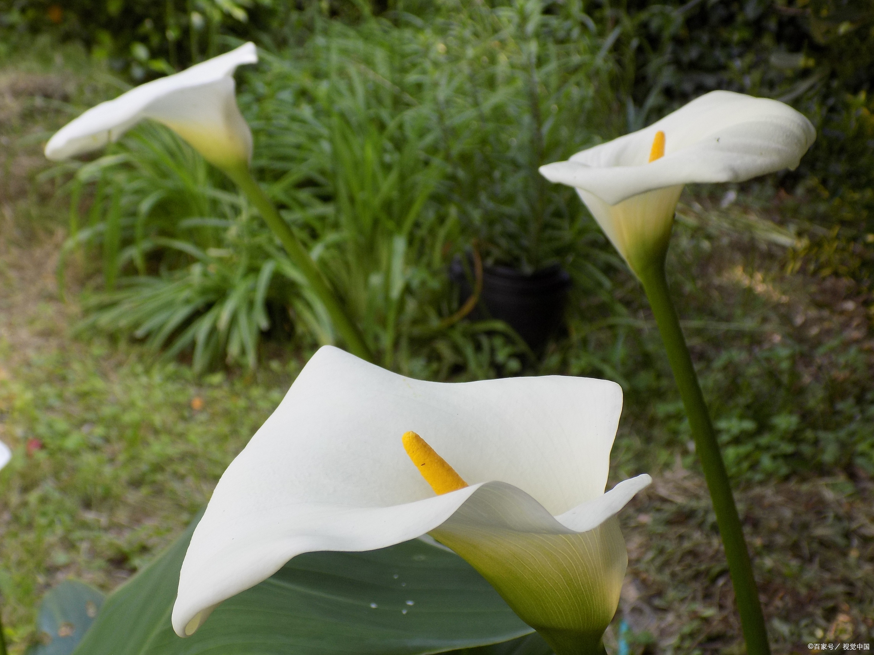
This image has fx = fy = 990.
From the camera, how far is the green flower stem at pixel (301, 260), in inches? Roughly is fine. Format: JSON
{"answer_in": 21}
